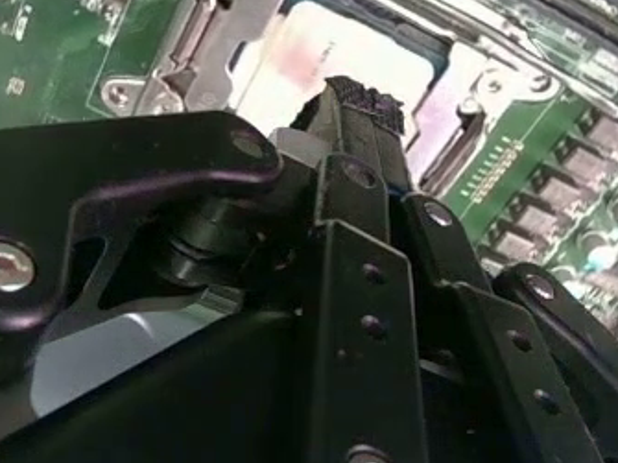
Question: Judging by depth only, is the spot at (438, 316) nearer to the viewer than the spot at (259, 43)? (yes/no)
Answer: yes

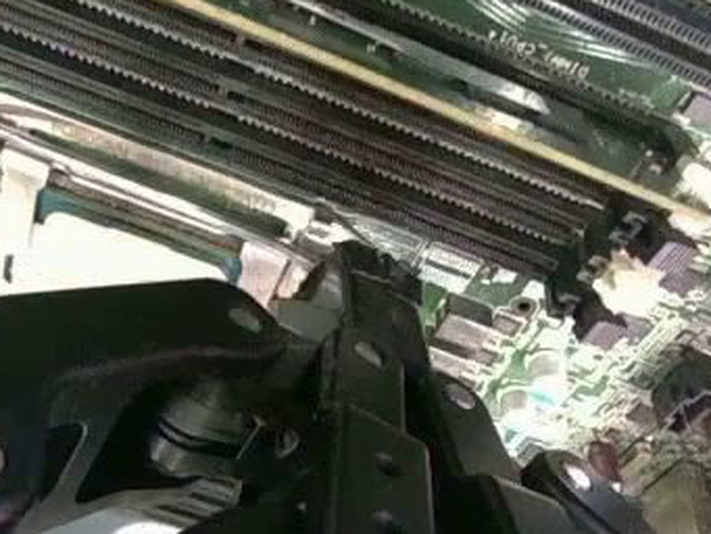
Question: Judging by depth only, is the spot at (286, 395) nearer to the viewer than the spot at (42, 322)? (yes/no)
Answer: no

